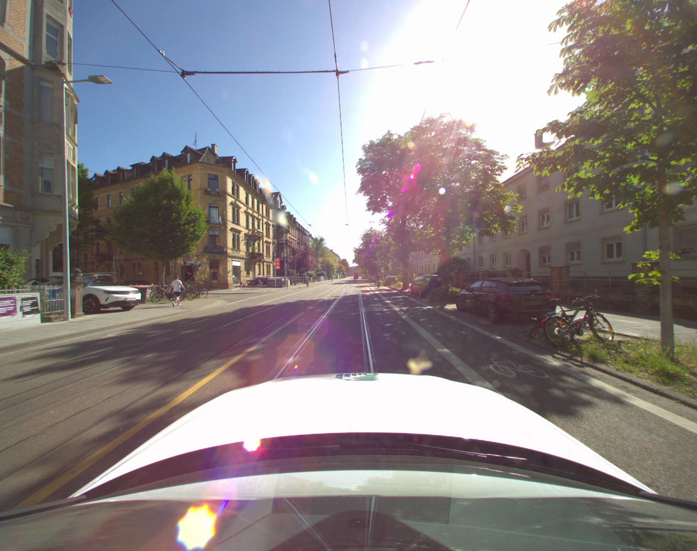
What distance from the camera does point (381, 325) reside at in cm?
774

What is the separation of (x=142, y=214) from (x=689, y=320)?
2581 centimetres

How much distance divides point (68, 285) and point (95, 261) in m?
41.3

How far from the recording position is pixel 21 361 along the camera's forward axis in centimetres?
510

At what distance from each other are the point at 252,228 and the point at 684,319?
43107mm

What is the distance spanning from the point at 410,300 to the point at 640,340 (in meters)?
11.2

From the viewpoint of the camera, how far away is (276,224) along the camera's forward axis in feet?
180

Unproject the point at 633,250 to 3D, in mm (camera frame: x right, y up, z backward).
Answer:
(15333, 1276, -14274)

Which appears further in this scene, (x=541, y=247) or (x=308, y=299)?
(x=541, y=247)

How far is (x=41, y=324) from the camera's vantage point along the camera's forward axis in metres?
8.62

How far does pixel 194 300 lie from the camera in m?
18.8

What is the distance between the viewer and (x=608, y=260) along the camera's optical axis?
1590 centimetres

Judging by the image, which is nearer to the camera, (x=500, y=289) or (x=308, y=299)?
(x=500, y=289)

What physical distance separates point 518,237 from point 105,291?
2968 cm

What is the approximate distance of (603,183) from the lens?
522 centimetres

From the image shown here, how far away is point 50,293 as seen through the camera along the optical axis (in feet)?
31.5

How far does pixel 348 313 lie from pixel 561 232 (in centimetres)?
1853

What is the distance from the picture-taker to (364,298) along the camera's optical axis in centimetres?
1700

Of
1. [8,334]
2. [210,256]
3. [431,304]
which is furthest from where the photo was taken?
[210,256]

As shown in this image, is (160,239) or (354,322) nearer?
(354,322)

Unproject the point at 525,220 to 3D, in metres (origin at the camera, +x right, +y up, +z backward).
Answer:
(15.54, 4.73, -23.51)

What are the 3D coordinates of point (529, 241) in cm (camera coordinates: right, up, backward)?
(1545, 281, -2294)

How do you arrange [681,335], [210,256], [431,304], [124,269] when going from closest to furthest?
[681,335] → [431,304] → [210,256] → [124,269]
